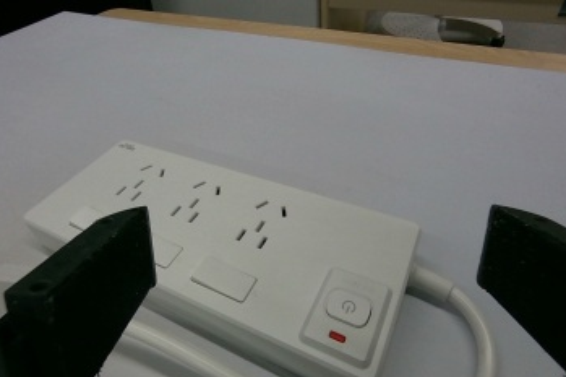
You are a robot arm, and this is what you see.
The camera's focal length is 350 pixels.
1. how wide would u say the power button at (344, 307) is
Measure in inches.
About 0.5 inches
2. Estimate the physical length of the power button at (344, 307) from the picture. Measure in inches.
About 0.7 inches
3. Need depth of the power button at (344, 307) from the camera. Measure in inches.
About 5.8 inches
